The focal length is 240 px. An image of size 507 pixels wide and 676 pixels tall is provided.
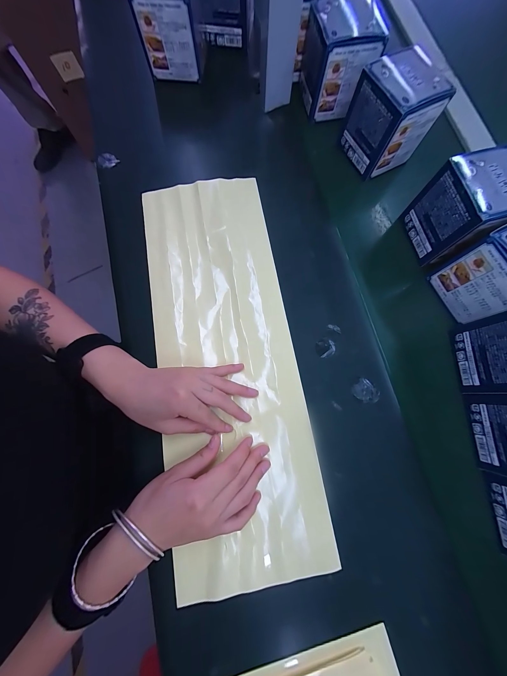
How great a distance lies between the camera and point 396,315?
395 mm

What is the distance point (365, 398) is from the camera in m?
0.288

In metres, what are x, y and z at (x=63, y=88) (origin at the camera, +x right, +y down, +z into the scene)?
(-0.757, -0.997, 0.972)

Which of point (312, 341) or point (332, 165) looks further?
point (332, 165)

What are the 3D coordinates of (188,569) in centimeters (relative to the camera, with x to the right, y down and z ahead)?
(-6.8, 24.3, 25.5)

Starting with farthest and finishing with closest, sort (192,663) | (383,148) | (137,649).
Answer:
(137,649), (383,148), (192,663)

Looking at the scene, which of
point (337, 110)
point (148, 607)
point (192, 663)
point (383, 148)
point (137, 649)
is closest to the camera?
point (192, 663)

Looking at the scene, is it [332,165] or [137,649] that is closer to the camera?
[332,165]

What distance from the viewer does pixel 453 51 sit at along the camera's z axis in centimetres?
91.0

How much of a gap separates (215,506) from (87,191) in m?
1.558

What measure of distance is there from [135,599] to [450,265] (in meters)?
1.872

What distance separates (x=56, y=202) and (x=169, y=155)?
0.622 m

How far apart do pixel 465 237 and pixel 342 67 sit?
276 mm

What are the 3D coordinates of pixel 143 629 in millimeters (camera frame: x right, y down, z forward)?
(-508, 1346, 1126)

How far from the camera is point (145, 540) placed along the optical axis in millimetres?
214

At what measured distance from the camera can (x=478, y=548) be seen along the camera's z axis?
272 millimetres

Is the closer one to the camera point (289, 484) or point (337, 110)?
point (289, 484)

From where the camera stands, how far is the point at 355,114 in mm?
329

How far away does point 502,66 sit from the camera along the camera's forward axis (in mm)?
882

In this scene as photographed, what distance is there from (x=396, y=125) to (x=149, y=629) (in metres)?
1.914

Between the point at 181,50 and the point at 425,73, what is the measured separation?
32.7cm

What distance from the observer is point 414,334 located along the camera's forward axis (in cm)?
38.5

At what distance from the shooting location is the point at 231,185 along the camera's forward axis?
0.351 m
